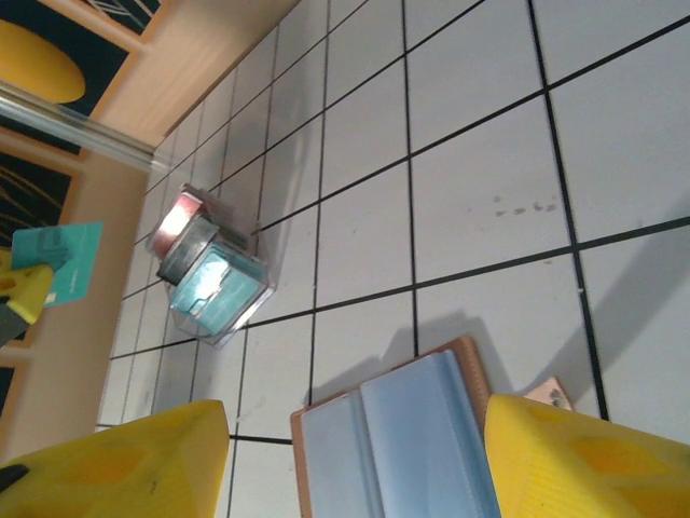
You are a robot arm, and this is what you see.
sideways move needed to align with the teal card at <64, 262>? Answer: 20.3 cm left.
Looking at this photo, what's the depth of the teal card at <64, 262>? Answer: 30.1 cm.
